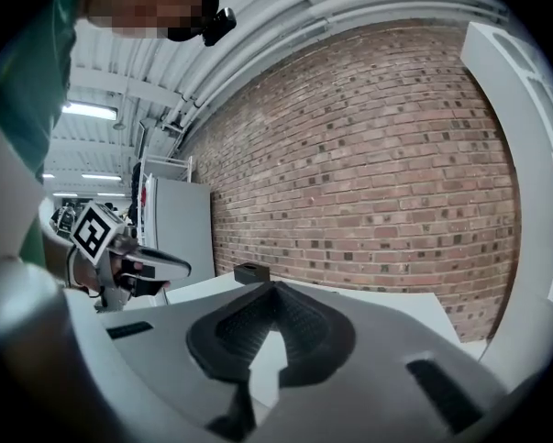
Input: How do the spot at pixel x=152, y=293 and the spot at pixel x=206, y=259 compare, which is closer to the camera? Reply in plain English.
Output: Of the two, the spot at pixel x=152, y=293 and the spot at pixel x=206, y=259, the one nearest the camera is the spot at pixel x=152, y=293.
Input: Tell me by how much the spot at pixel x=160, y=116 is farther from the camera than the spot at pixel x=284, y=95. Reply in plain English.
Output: Compared with the spot at pixel x=284, y=95, the spot at pixel x=160, y=116 is farther from the lens by 70.1 cm.
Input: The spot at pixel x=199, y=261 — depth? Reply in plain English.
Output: The spot at pixel x=199, y=261 appears at a camera distance of 116.9 cm.
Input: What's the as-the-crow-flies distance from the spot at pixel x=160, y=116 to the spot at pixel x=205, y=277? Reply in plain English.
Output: The segment joining the spot at pixel x=160, y=116 and the spot at pixel x=205, y=277 has a length of 260.1 cm.
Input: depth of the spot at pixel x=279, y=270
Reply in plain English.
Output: The distance between the lens and the spot at pixel x=279, y=270 is 90.1 cm.
